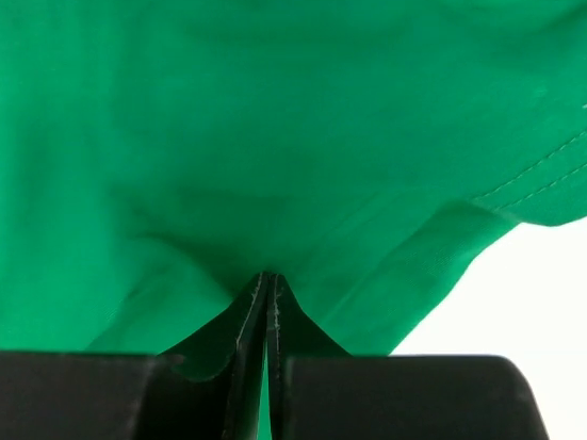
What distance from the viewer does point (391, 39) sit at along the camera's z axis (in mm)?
120

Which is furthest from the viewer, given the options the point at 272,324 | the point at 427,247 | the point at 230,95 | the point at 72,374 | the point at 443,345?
the point at 443,345

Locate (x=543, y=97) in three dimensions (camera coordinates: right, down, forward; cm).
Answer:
(7.4, -3.6, 12.5)

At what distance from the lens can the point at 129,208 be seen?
0.145m

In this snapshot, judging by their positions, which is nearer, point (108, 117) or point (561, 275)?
point (108, 117)

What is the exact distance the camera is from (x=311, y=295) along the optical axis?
0.161 meters

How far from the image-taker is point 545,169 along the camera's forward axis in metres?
0.136

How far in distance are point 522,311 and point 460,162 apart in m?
0.076

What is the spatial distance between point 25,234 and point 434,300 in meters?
0.156

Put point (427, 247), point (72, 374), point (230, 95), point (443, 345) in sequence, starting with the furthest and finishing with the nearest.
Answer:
1. point (443, 345)
2. point (427, 247)
3. point (230, 95)
4. point (72, 374)

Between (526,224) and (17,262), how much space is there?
18.8cm

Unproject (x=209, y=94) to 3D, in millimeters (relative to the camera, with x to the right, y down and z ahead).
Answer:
(-25, -38, 127)

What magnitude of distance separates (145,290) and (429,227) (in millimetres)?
110

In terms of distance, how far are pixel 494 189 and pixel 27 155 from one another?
156mm

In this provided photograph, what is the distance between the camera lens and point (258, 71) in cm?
12.4

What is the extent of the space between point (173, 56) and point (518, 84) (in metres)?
0.101

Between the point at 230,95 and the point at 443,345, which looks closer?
the point at 230,95

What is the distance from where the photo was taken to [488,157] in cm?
13.4

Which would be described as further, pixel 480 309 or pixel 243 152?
pixel 480 309

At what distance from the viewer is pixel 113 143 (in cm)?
13.5

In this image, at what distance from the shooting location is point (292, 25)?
11.8cm

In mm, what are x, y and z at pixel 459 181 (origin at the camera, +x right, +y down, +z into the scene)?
(55, -13, 139)

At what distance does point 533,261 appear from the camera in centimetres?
15.7
